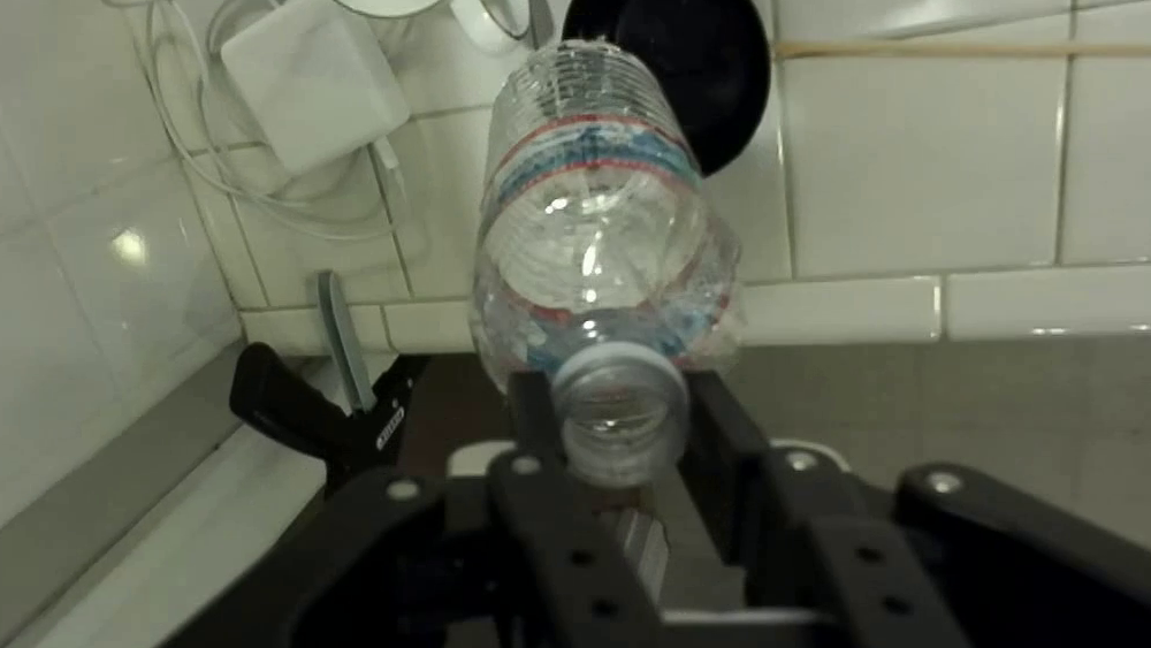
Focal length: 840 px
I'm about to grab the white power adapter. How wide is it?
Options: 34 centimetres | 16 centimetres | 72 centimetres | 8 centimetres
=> 8 centimetres
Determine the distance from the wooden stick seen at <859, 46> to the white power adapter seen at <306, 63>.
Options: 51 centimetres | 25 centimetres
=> 25 centimetres
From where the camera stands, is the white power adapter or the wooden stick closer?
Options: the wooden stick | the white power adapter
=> the wooden stick
